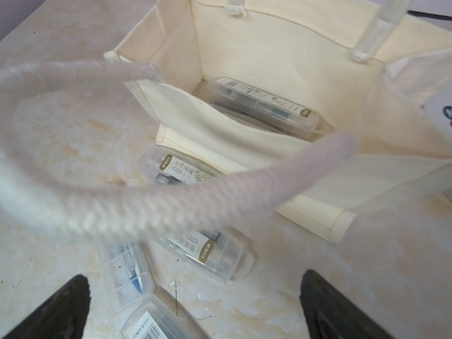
Say how far the tool tip is from the bag seen at x=302, y=44. I need it in m. A rough figure will do. Distance is 0.21 m.
